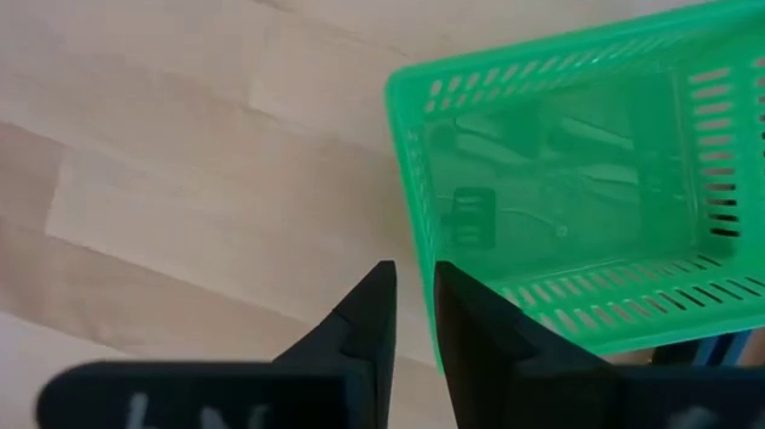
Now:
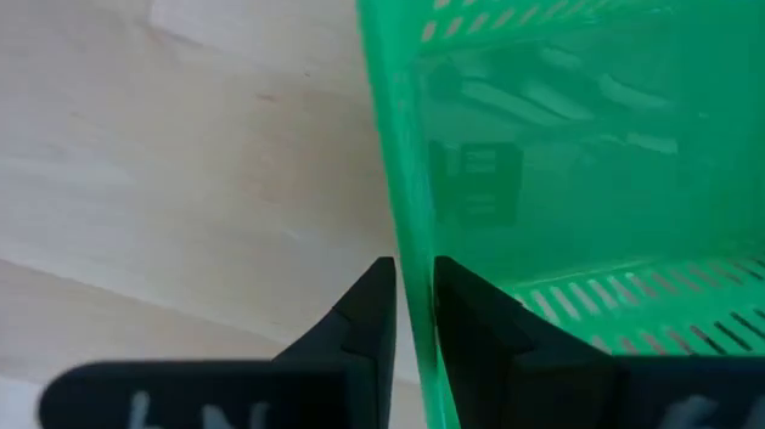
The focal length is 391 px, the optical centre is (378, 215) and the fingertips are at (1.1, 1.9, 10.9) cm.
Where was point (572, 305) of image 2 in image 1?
[548, 294]
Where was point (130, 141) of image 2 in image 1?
[226, 182]
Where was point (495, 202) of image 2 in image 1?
[479, 230]
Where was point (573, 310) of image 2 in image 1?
[548, 297]
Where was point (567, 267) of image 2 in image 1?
[542, 270]
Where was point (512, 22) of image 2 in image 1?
[486, 97]
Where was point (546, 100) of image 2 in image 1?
[521, 146]
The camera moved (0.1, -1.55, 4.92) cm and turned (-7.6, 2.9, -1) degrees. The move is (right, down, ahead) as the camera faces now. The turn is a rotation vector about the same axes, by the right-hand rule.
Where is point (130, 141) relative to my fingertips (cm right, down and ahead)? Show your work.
Match in image 1: (226, 182)
Lens distortion: small
Corrected for the turn = (226, 182) rotated by (7.6, -2.9, 1) degrees = (200, 125)
Disparity in x = 200 - 130 = 70 px
Pixels from centre = 200 - 378 = -178 px
Depth = (focal length · move right - pixels from centre · move ahead) / disparity = (391 · 0.1 - (-178) · 4.92) / 70 = (39.1 - (-875.76)) / 70 = 914.86 / 70 = 13.1 cm
Right of the camera = (x - centre x) · depth / focal length = (130 - 378) · 13.1 / 391 = -8.3 cm
Down from the camera = (y - centre y) · depth / focal length = (141 - 215) · 13.1 / 391 = -2.5 cm
Offset = (right, down, depth) - fingertips = (-8.3, -2.5, 13.1) - (1.1, 1.9, 10.9) = (-9.4, -4.4, 2.2) cm
Between the fingers? no
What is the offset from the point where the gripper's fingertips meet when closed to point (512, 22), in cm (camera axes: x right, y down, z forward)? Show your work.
Match in image 1: (486, 97)
Lens distortion: small
Corrected for the turn = (486, 97) rotated by (7.6, -2.9, 1) degrees = (472, 42)
Disparity in x = 472 - 512 = -40 px
Pixels from centre = 472 - 378 = 94 px
Depth = (focal length · move right - pixels from centre · move ahead) / disparity = (391 · 0.1 - 94 · 4.92) / (-40) = (39.1 - 462.48) / (-40) = -423.38 / (-40) = 10.6 cm
Right of the camera = (x - centre x) · depth / focal length = (512 - 378) · 10.6 / 391 = 3.6 cm
Down from the camera = (y - centre y) · depth / focal length = (22 - 215) · 10.6 / 391 = -5.2 cm
Offset = (right, down, depth) - fingertips = (3.6, -5.2, 10.6) - (1.1, 1.9, 10.9) = (2.5, -7.1, -0.3) cm
Between the fingers? no
